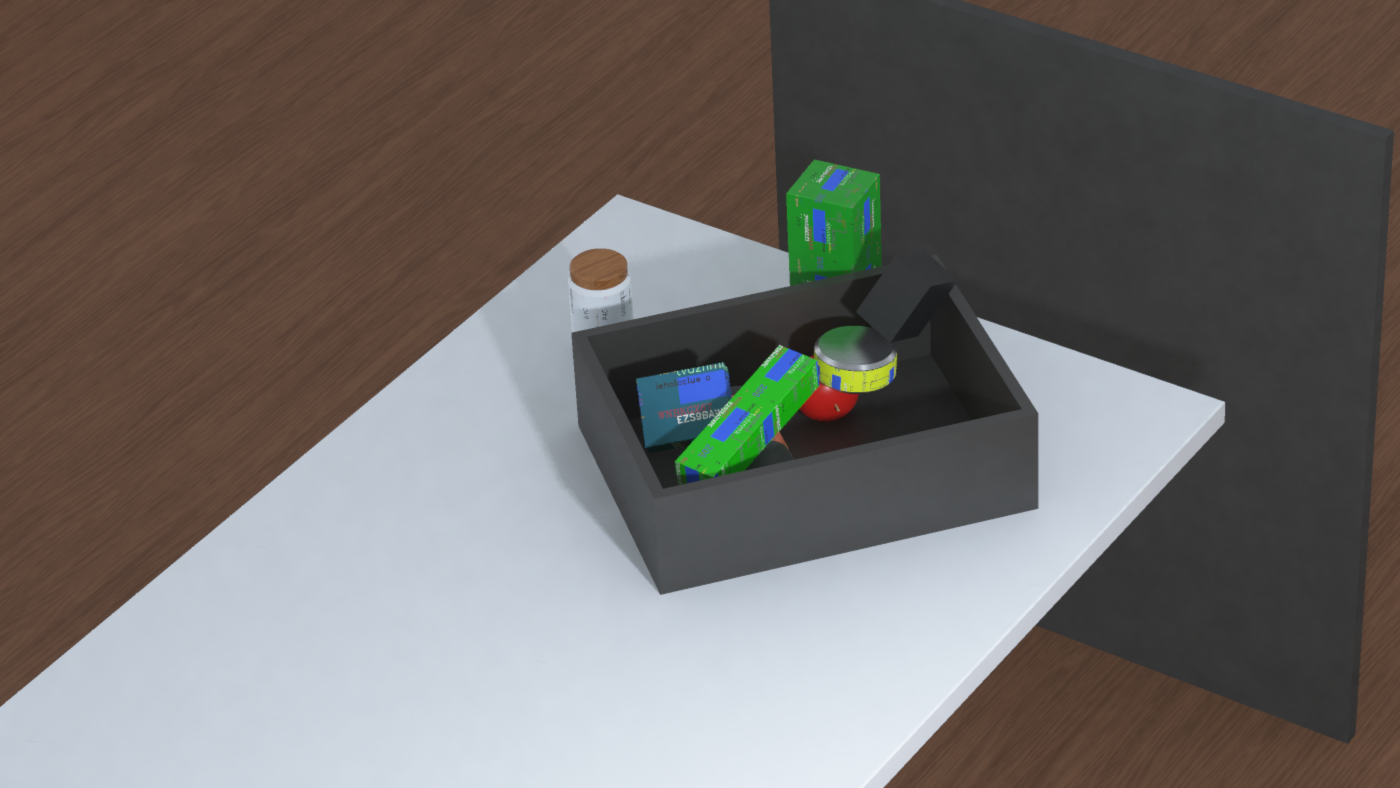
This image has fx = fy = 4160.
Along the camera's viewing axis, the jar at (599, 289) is 4.4 metres out.
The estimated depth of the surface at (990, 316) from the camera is 5.0 metres.
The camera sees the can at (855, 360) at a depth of 4.2 metres.
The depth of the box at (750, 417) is 4.2 metres.
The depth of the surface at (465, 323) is 4.5 metres.
